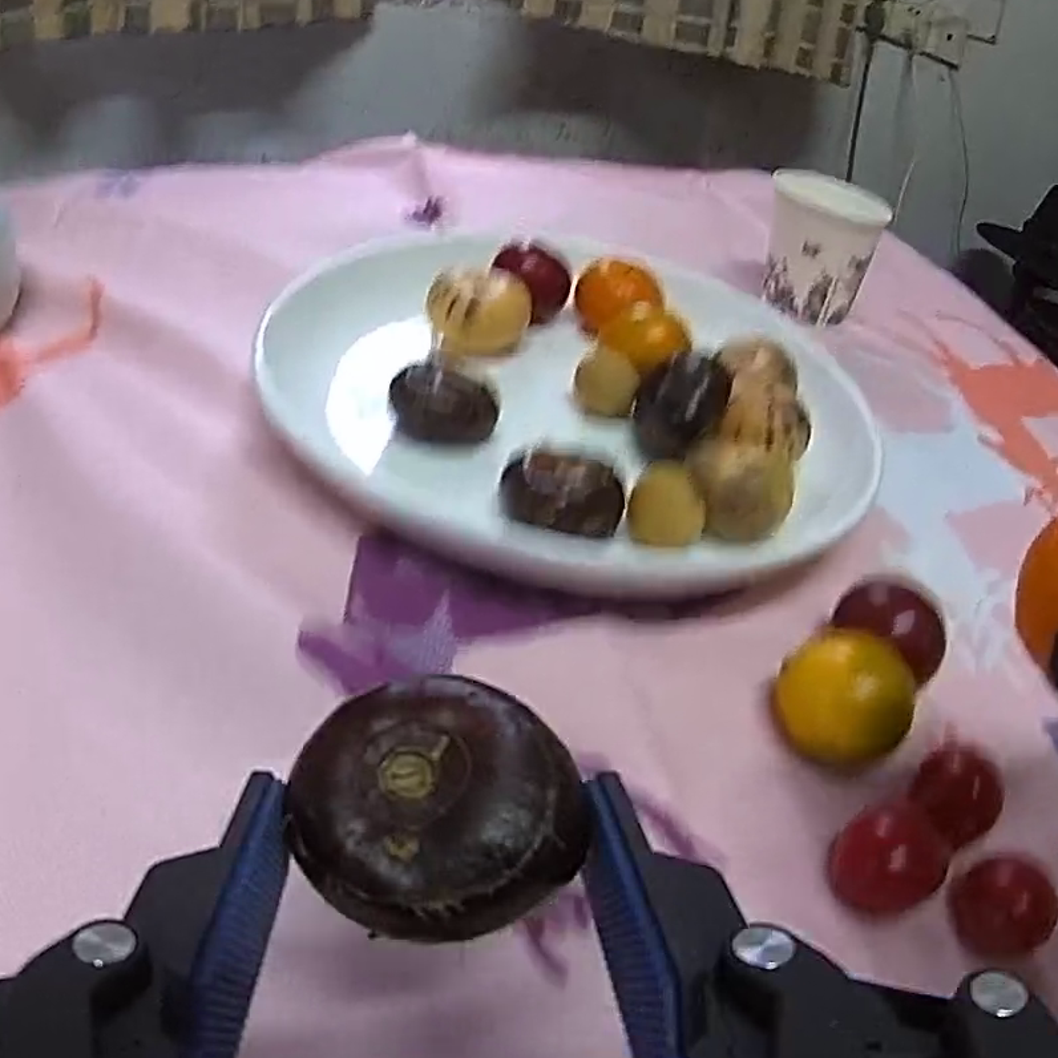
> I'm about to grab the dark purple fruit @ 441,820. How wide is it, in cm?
3.9 cm
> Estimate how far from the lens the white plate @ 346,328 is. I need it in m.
0.348 m
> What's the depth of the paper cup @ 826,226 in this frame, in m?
0.371 m
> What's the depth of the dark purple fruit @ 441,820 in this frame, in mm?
105 mm
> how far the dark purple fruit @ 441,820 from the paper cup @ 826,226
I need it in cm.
40.5 cm
